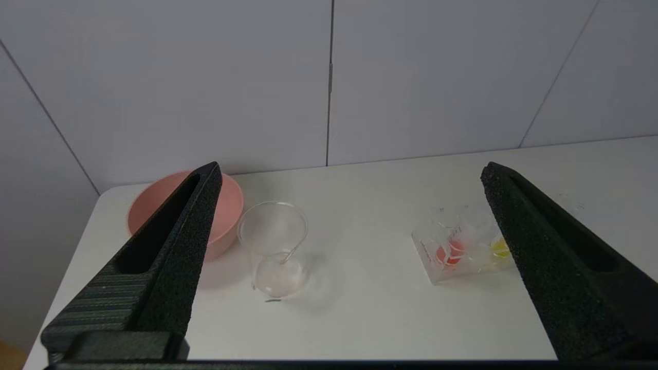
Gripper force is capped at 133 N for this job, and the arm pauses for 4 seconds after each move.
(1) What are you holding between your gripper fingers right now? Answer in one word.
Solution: Nothing
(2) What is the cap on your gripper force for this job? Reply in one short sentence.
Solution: My gripper force is capped at 133 N.
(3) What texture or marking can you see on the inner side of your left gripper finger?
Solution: Ridged, with parallel grooves
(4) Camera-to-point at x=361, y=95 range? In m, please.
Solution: approx. 0.526m
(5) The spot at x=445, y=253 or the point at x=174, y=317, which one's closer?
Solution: the point at x=174, y=317
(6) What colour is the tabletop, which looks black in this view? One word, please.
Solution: White
